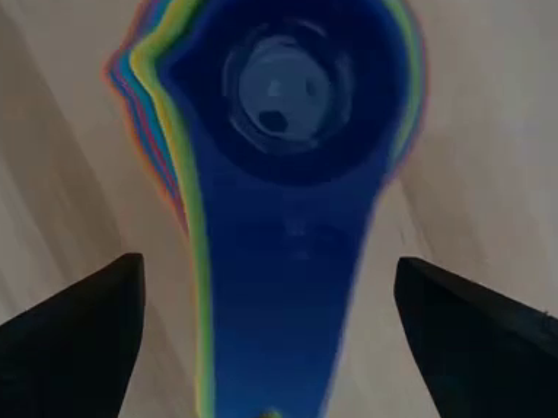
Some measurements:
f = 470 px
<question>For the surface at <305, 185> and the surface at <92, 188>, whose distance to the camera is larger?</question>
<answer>The surface at <92, 188>.</answer>
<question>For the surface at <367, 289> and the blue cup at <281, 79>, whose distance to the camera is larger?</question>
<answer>The surface at <367, 289>.</answer>
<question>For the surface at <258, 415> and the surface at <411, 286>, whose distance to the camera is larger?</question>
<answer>The surface at <258, 415>.</answer>
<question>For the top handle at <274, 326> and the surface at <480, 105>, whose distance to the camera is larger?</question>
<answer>The surface at <480, 105>.</answer>
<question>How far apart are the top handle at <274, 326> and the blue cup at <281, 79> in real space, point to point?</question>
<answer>Approx. 6.2 cm.</answer>
